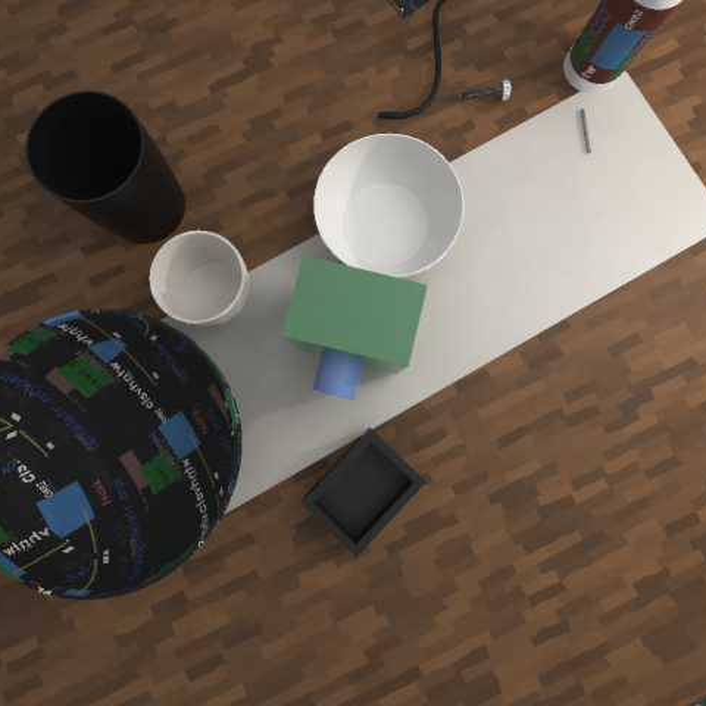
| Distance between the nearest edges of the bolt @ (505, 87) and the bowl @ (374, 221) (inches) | 3.6 inches |
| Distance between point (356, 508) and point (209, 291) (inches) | 10.1 inches |
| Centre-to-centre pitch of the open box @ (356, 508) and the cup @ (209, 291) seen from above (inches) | 9.6 inches |
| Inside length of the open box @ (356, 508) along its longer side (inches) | 3.0 inches |
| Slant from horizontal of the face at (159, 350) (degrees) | 43 deg |
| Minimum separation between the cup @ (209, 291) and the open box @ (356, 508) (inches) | 6.5 inches |
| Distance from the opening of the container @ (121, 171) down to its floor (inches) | 4.2 inches |
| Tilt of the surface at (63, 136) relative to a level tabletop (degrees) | 89 deg |
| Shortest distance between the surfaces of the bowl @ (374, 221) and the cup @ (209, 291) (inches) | 2.9 inches |
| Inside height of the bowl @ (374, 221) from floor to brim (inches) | 1.9 inches |
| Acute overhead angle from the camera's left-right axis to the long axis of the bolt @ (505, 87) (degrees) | 7 deg |
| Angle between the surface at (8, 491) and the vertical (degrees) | 32 deg |
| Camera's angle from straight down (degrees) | 6 deg |
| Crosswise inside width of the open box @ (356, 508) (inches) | 2.1 inches |
